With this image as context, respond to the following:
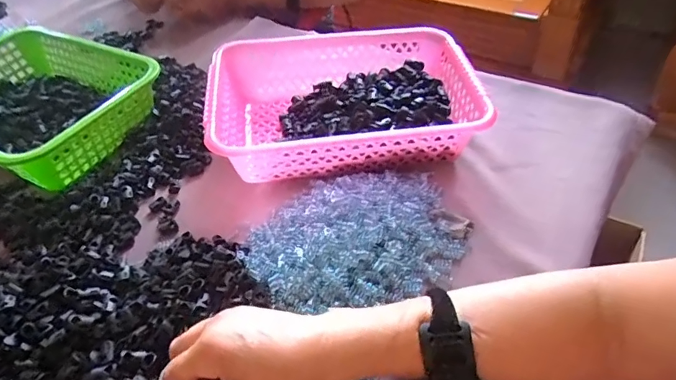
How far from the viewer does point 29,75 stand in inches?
28.03

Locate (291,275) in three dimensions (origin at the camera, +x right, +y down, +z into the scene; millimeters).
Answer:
(-42, 78, 419)

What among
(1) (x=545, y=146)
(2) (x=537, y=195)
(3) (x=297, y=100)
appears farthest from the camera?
(3) (x=297, y=100)

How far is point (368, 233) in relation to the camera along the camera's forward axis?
1.465 ft

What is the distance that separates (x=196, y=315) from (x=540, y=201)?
0.37 metres

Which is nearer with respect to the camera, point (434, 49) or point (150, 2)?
point (434, 49)

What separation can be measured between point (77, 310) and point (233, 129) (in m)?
0.24

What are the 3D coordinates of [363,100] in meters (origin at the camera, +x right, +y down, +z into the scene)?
(0.032, -0.110, 0.571)

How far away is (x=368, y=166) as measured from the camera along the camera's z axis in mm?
520

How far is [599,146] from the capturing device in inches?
22.02

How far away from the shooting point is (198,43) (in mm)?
952

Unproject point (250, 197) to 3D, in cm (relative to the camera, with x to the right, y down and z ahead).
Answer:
(-10.3, 0.9, 54.5)

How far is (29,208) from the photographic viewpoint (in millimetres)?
528

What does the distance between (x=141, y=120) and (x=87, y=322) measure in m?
0.31

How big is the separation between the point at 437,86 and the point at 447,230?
212 millimetres

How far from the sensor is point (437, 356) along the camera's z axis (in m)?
0.33

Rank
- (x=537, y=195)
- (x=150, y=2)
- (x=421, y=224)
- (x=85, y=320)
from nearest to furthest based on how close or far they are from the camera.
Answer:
(x=85, y=320) < (x=421, y=224) < (x=537, y=195) < (x=150, y=2)

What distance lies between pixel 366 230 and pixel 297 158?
11.0cm

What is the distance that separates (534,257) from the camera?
1.476 feet

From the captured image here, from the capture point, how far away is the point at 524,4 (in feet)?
4.22

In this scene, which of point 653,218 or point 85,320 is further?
point 653,218

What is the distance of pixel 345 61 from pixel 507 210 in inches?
11.60

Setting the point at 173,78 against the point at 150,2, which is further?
the point at 150,2
